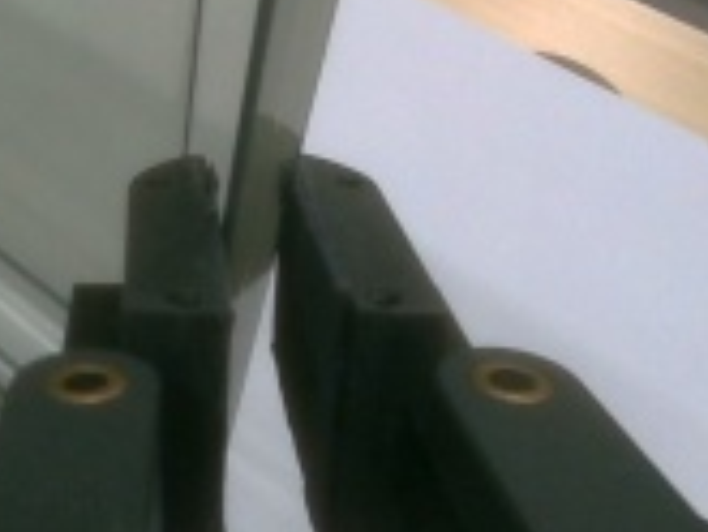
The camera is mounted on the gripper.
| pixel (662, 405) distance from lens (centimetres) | 23.8 |
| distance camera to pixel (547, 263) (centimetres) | 25.8 |
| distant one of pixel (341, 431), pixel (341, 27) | pixel (341, 27) |
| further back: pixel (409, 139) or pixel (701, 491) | pixel (409, 139) |
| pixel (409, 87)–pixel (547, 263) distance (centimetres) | 7.0 |
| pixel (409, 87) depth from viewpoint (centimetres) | 29.0 |
